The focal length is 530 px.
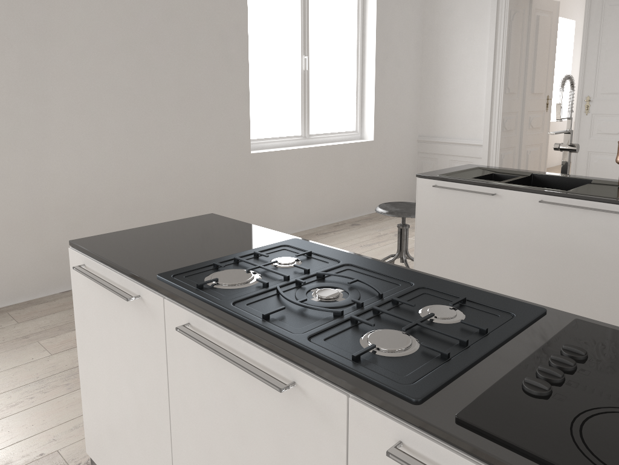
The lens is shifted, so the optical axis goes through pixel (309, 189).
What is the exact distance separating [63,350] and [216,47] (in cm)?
259

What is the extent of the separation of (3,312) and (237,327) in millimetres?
2907

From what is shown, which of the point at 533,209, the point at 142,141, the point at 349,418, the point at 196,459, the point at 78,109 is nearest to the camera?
the point at 349,418

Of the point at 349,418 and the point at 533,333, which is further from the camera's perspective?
the point at 533,333

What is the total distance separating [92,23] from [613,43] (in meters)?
4.94

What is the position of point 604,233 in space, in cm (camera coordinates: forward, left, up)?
(249, -138, -20)

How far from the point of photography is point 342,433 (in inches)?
36.9

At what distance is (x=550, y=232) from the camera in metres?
2.67

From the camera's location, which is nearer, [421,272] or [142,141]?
[421,272]

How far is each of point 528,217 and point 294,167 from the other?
2.77 meters

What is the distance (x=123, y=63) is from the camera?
12.6 feet

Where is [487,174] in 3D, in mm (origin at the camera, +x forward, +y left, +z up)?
(3236, -1078, 91)

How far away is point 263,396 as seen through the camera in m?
1.09

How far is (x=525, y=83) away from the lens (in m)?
6.17

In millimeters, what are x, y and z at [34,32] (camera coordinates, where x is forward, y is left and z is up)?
(3411, 1758, 999)

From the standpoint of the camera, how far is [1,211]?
3411mm

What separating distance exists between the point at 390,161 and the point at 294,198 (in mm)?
1544

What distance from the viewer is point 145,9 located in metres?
3.91

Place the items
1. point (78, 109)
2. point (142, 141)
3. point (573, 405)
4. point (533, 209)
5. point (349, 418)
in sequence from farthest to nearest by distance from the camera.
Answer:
point (142, 141), point (78, 109), point (533, 209), point (349, 418), point (573, 405)

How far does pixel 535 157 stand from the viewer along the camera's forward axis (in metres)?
6.51

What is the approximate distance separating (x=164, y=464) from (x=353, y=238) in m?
3.68

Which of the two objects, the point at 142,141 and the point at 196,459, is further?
the point at 142,141

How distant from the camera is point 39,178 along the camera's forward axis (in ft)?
11.6
